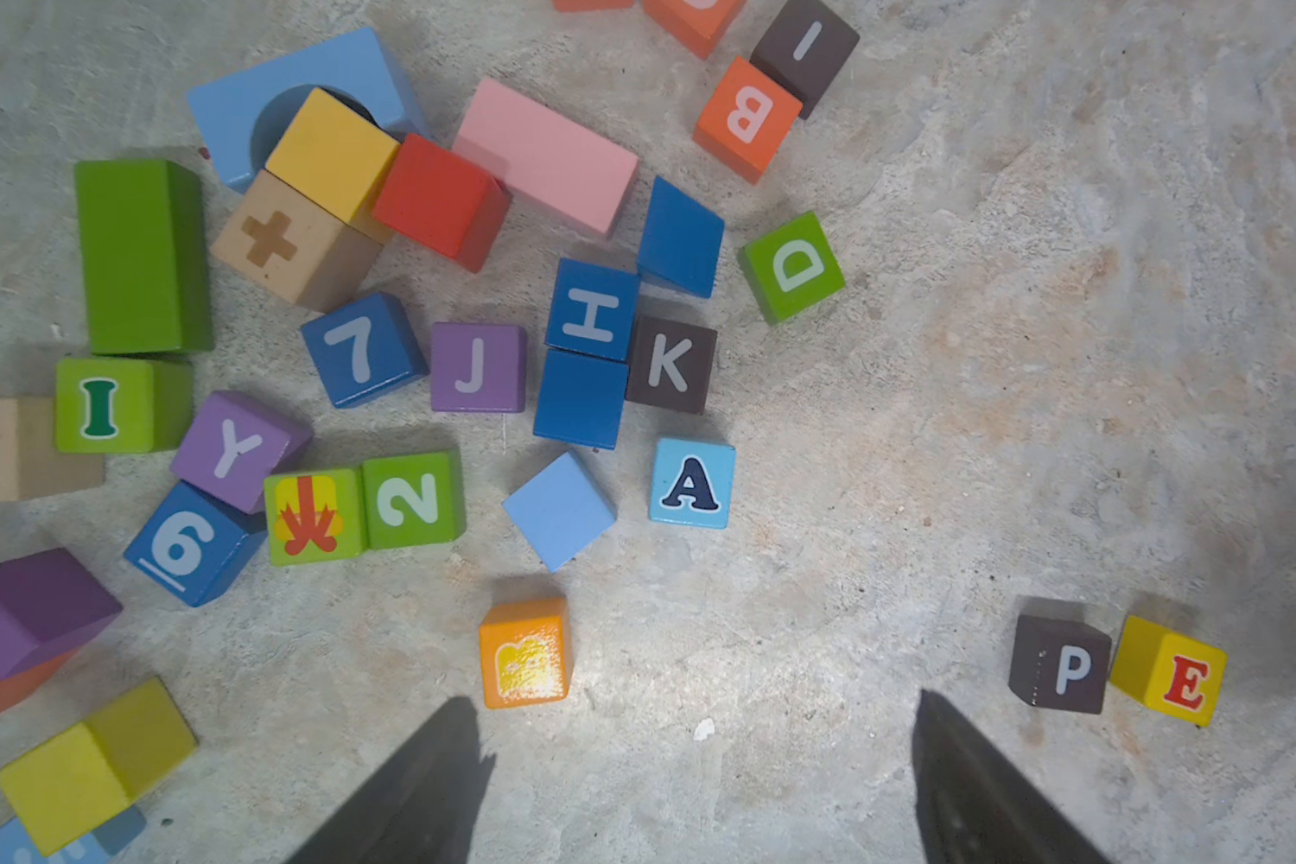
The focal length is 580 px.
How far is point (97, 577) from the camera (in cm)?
20.1
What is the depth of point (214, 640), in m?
0.205
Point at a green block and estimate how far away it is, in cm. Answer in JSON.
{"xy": [140, 197], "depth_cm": 18.9}
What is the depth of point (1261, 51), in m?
0.241
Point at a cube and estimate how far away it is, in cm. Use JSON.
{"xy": [365, 348], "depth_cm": 19.6}
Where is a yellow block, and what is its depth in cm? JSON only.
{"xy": [1165, 669], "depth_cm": 22.2}
